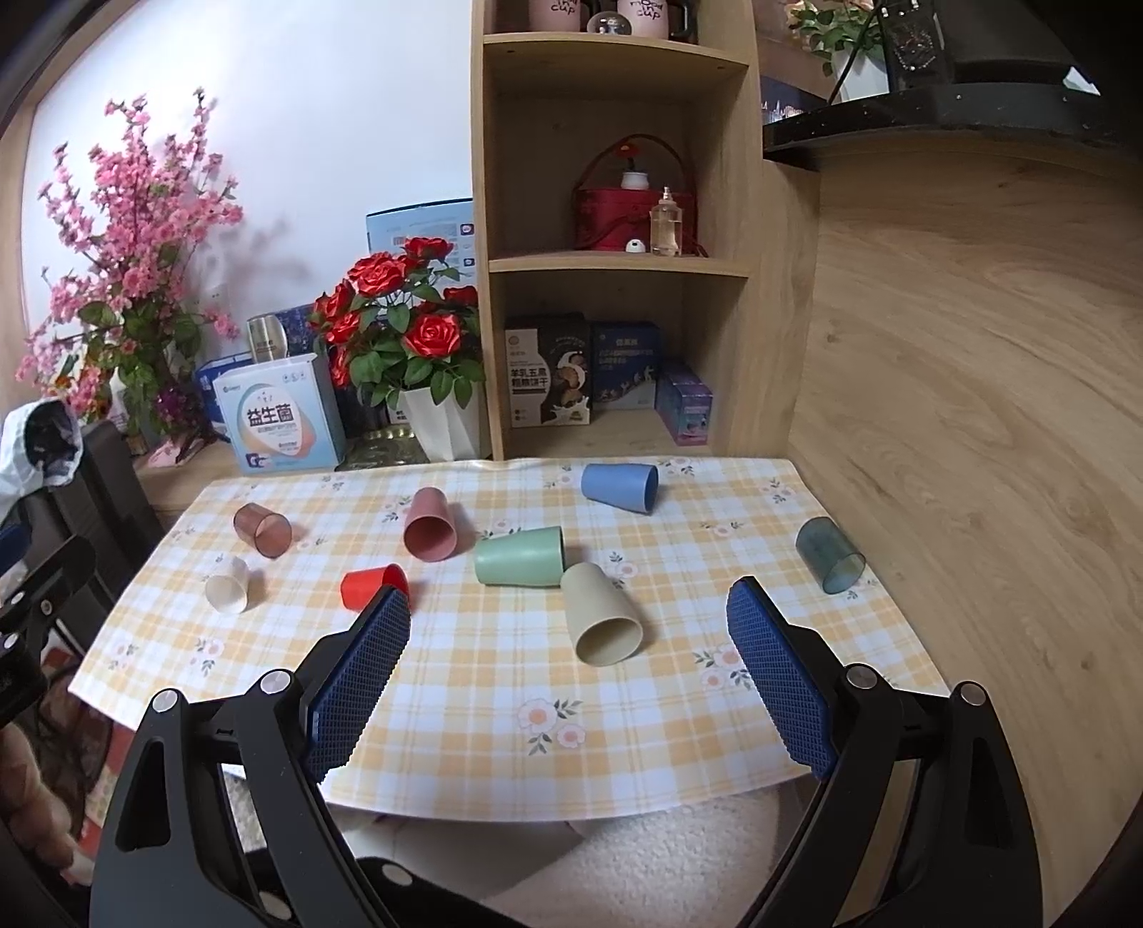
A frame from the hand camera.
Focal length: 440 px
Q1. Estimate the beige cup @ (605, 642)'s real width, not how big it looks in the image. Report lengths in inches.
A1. ~2.6 in.

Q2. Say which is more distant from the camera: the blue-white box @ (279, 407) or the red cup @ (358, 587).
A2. The blue-white box.

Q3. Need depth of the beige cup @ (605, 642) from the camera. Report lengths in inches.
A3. ~17.3 in.

